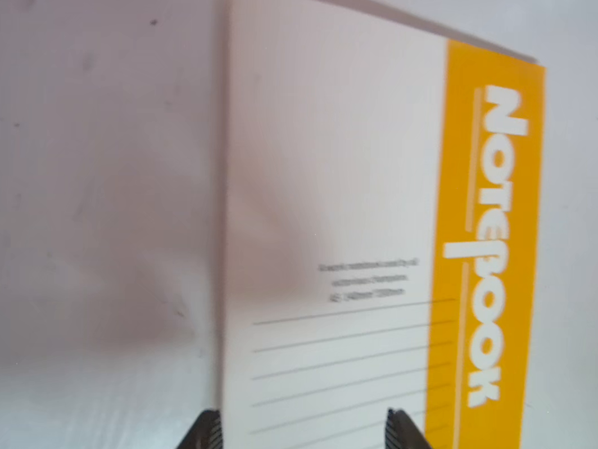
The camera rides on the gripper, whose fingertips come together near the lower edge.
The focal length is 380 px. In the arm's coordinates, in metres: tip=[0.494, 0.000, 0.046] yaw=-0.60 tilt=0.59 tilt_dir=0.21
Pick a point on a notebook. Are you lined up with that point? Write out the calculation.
Notebook: at (386, 120)
Where the gripper would land: (260, 378)
Offset right in the picture: about 0.048 m
Offset up in the picture: about 0.082 m
Picture right, in the arm's axes = (cos(yaw), sin(yaw)) = (cos(-0.60), sin(-0.60)) = (0.825, -0.565)
Picture up, in the arm's axes = (-sin(yaw), cos(yaw)) = (0.565, 0.825)
Move = offset right * picture right + offset up * picture up = 0.048 * (0.825, -0.565) + 0.082 * (0.565, 0.825) = (0.086, 0.041) m
New position = tip + move = (0.494, 0.000) + (0.086, 0.041) = (0.580, 0.041) m
Distance to move = sqrt(0.086^2 + 0.041^2) = 0.095 m
Lined up (within 0.02 m)? 0.095 >= 0.02, so no
